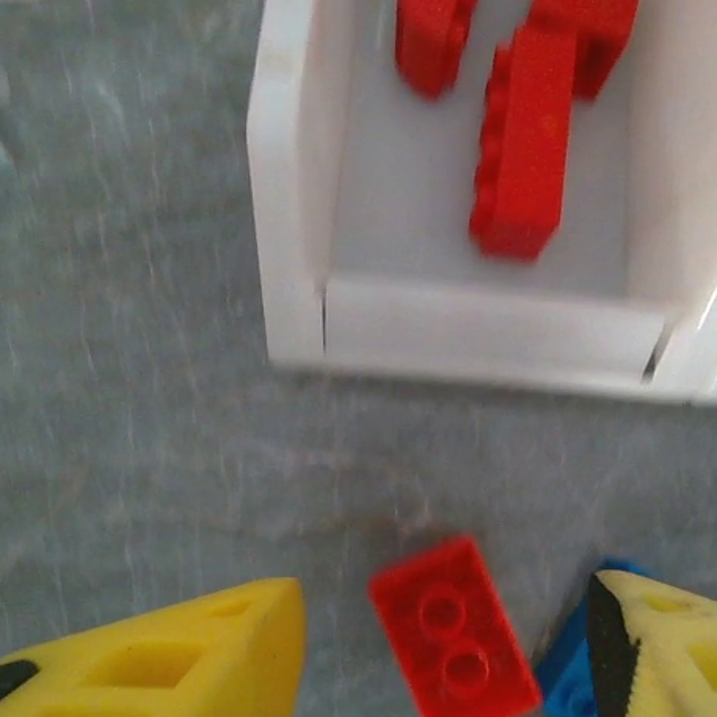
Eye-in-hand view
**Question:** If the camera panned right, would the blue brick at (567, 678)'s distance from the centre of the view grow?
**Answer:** No

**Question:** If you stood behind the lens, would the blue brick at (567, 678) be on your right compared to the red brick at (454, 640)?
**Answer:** Yes

